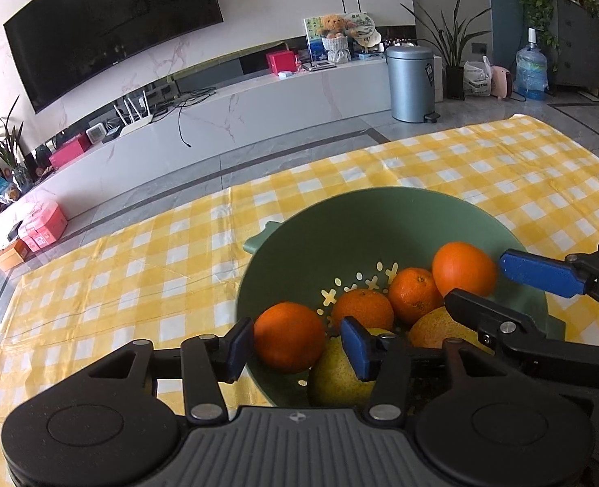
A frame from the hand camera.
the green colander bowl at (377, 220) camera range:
0.252m.
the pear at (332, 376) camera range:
0.159m.
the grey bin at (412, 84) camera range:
1.300m.
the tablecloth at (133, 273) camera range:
0.350m.
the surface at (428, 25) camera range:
1.474m.
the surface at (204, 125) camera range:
1.425m.
